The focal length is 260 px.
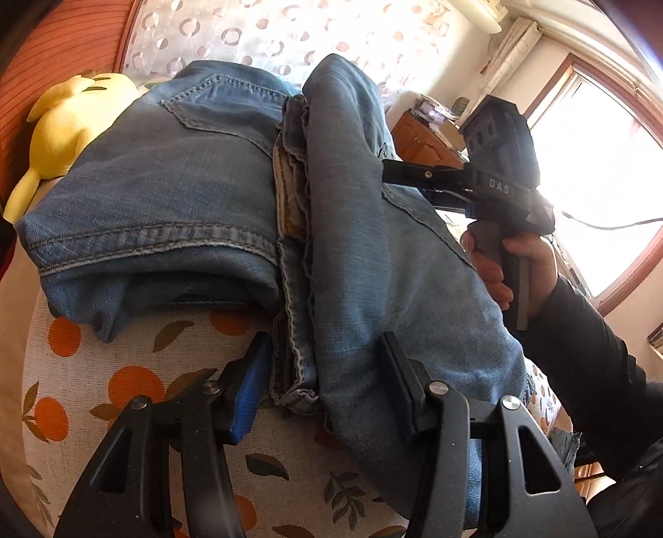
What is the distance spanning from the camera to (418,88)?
5.366 ft

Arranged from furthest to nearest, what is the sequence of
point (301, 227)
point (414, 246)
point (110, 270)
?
point (414, 246)
point (301, 227)
point (110, 270)

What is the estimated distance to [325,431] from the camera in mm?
110

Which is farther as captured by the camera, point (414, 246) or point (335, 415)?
point (414, 246)

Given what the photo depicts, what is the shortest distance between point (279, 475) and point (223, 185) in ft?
0.425

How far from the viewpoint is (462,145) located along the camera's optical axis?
1.465m

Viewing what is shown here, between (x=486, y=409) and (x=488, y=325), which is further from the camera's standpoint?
(x=488, y=325)

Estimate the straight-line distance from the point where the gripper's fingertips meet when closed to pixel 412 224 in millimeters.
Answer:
85

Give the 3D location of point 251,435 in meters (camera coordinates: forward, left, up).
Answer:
(0.094, 0.033, -0.069)

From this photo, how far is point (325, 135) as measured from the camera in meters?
0.109

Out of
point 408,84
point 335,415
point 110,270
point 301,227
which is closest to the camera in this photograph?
point 110,270

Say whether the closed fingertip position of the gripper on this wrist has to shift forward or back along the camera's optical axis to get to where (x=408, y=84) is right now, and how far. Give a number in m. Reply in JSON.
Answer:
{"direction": "forward", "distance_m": 1.457}

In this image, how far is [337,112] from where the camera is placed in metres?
0.112

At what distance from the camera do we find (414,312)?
0.378ft

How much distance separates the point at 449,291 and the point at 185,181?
13.4 cm

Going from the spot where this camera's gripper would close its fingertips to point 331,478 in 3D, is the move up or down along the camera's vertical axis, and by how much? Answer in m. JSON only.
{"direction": "down", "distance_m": 0.062}

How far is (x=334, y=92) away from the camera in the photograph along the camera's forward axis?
11.5cm

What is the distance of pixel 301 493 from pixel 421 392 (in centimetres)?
7.5

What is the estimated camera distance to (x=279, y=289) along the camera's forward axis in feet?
0.327

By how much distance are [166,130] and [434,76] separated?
2426 mm

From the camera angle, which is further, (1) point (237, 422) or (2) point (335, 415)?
(2) point (335, 415)

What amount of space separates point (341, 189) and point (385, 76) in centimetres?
213.9

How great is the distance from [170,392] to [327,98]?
163 mm

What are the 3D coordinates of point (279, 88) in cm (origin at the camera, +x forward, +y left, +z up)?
(21.1, 4.8, 20.0)

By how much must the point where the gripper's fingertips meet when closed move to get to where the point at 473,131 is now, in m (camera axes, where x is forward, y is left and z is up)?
(0.015, -0.112, 0.146)

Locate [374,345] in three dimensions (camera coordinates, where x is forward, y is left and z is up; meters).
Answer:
(0.103, -0.020, -0.028)

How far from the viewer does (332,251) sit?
0.325ft
